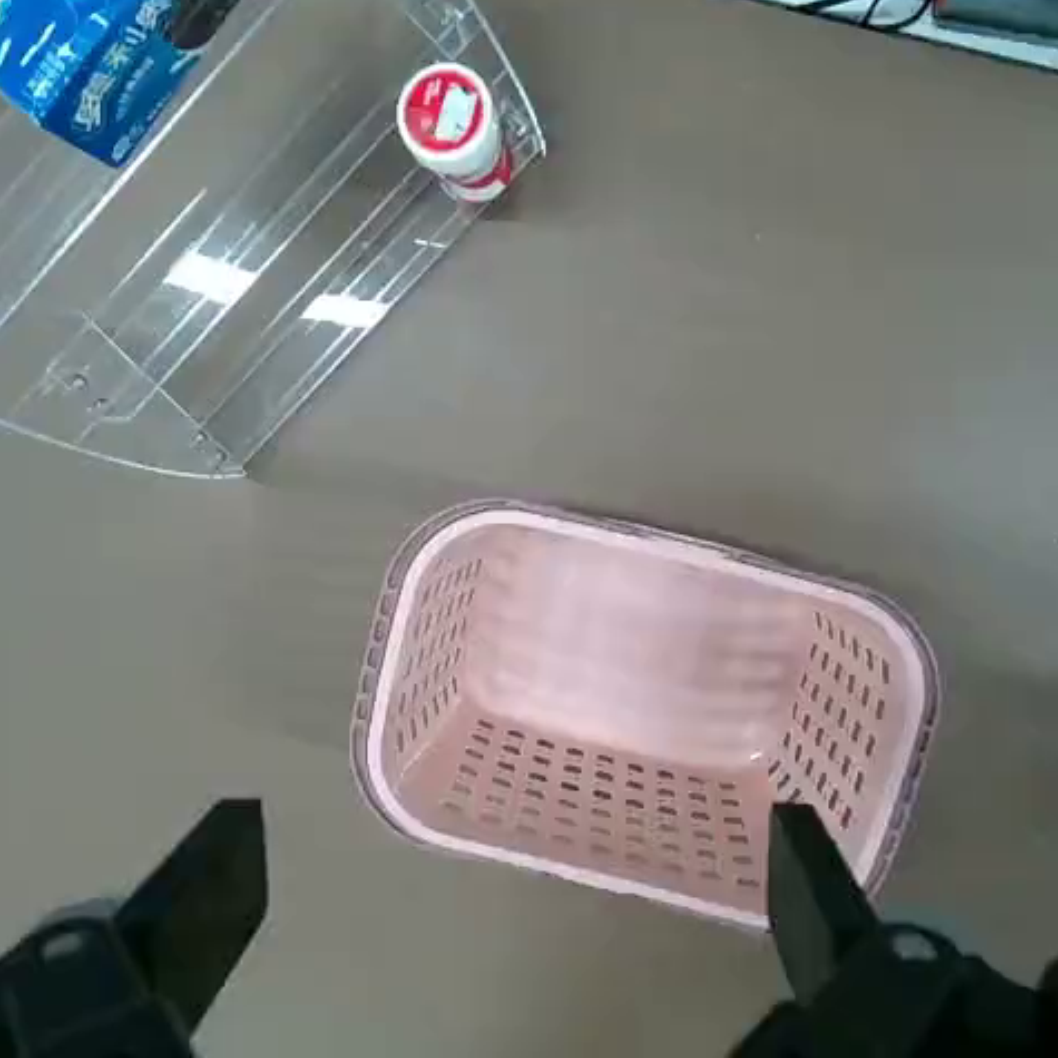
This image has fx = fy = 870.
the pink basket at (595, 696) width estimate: 198 mm
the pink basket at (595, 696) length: 298 mm
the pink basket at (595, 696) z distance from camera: 630 mm
